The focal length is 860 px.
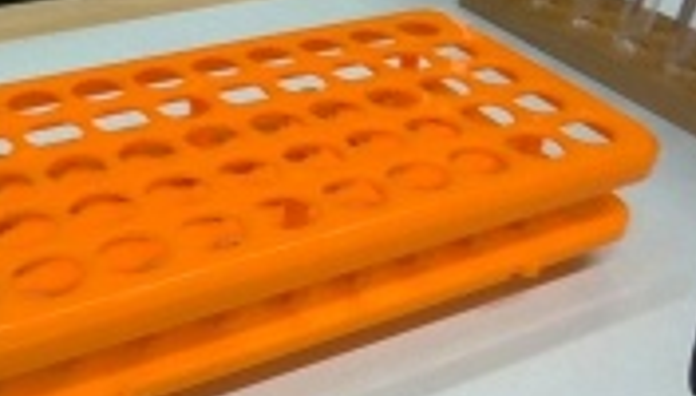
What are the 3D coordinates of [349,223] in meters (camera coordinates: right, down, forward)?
(0.000, 0.007, 0.235)

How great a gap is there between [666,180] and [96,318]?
254mm

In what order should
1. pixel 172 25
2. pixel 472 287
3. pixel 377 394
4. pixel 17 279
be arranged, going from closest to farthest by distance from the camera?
pixel 17 279 < pixel 377 394 < pixel 472 287 < pixel 172 25

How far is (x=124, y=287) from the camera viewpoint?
0.205m

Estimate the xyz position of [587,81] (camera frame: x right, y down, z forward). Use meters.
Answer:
(0.112, -0.056, 0.440)

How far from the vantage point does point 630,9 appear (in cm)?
46.5

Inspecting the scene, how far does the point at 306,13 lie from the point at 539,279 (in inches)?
9.31

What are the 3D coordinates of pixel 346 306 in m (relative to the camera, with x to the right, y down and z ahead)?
(-0.002, 0.031, 0.248)

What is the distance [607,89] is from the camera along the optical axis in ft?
1.427

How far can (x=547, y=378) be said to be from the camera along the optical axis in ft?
0.874

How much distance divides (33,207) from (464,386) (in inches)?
5.28

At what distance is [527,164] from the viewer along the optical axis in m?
0.271

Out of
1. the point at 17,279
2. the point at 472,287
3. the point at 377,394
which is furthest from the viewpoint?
the point at 472,287

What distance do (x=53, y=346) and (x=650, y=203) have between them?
24.5 cm

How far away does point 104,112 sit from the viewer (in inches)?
10.74

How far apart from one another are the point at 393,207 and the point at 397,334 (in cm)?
5.0

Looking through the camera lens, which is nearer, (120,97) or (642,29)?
(120,97)

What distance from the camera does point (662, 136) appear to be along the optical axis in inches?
15.74

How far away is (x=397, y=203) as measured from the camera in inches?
9.67

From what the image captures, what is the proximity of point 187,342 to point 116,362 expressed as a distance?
2.0cm

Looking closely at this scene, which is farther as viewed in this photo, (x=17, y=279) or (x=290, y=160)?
(x=290, y=160)

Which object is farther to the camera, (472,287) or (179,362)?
(472,287)

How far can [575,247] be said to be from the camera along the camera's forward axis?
29.2 cm
